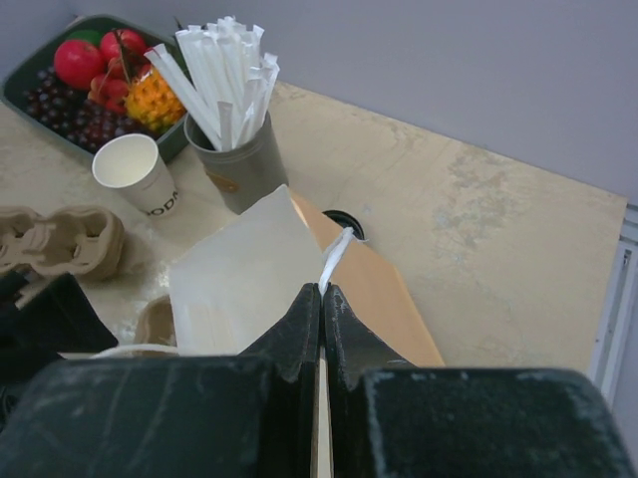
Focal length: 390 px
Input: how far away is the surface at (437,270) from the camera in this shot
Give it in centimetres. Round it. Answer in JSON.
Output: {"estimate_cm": 54}
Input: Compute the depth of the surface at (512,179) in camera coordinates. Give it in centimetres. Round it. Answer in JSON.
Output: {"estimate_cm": 59}
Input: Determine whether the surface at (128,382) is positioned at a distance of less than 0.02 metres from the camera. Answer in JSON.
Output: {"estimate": false}
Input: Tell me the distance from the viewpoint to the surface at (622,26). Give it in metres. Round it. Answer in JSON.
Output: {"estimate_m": 0.40}
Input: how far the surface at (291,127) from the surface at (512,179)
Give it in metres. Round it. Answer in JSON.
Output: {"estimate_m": 0.36}
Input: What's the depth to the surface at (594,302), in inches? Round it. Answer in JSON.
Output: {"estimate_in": 20}
